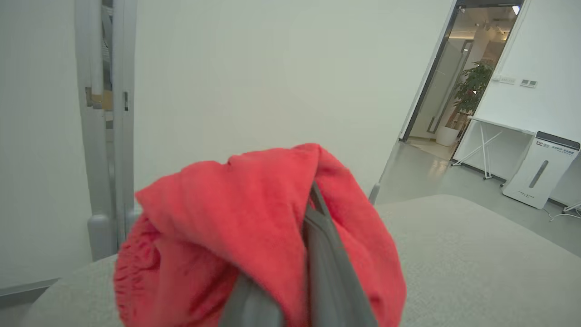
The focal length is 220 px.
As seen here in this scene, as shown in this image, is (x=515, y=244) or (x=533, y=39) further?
(x=533, y=39)

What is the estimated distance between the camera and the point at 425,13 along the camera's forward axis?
726mm

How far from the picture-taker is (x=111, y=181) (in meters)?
0.456

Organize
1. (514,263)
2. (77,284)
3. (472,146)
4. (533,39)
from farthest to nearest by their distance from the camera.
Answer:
(472,146) > (533,39) > (514,263) > (77,284)

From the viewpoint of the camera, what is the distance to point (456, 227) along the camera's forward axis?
1.663 feet

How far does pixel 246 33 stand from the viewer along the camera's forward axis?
47.6cm

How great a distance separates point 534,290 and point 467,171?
334.9cm

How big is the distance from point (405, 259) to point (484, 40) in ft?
15.367

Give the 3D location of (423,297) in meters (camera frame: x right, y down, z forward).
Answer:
(0.179, 0.180, 0.292)

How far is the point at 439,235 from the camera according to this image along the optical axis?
1.510ft

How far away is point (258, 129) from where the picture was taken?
592 millimetres

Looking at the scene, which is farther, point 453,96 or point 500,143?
point 453,96

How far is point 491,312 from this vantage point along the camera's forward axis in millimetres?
290

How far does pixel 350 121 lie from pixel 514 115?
3147mm

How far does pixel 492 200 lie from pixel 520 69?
169.0 cm

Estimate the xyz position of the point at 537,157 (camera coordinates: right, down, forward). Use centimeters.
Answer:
(255.0, -6.7, 217.0)

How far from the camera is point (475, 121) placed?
296.2 cm
